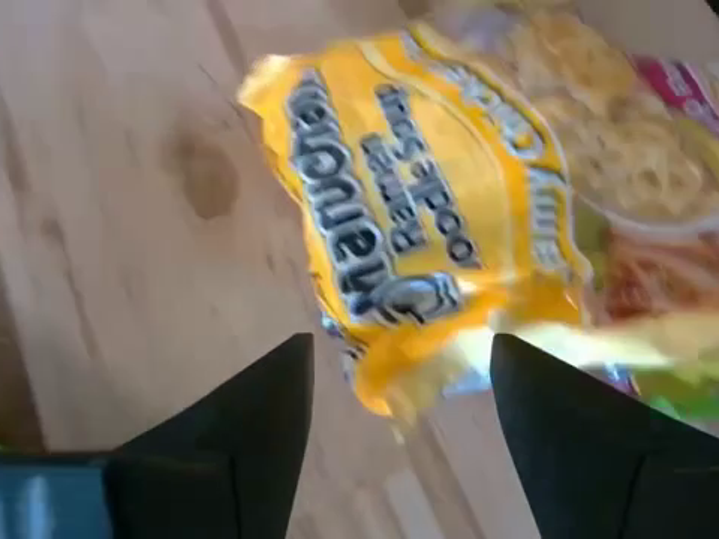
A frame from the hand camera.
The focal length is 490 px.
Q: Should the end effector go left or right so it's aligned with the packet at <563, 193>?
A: Right
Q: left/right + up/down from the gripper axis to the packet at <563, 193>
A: Right 3.8 centimeters, up 3.4 centimeters
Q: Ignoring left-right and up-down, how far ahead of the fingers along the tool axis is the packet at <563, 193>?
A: 2.0 centimeters
